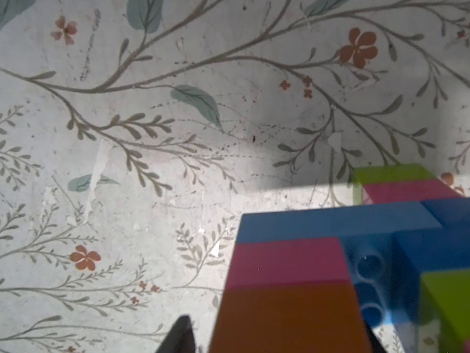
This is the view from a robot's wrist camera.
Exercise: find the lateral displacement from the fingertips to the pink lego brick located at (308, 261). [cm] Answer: 0.7 to the right
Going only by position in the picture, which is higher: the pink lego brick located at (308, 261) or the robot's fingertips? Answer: the pink lego brick located at (308, 261)
